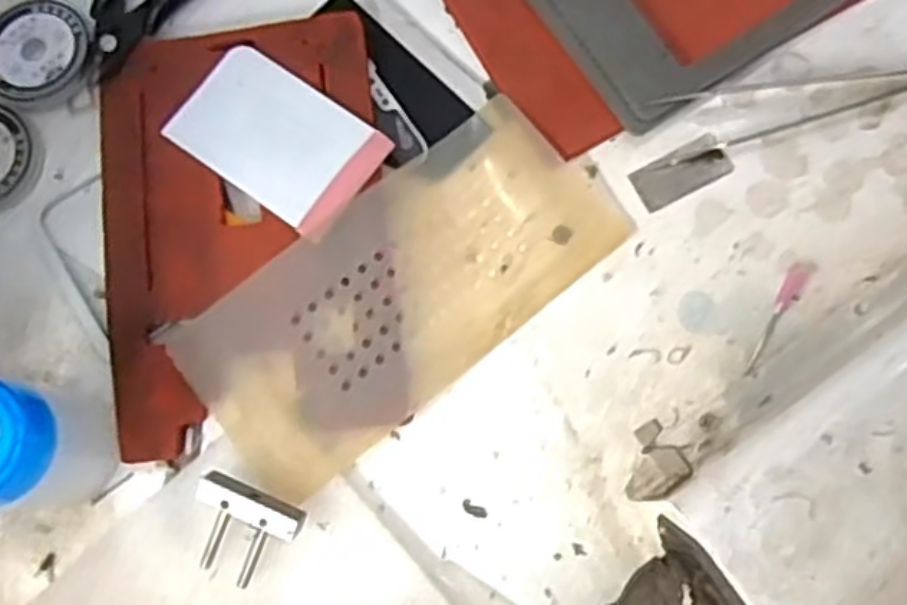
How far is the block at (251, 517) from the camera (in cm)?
30.7
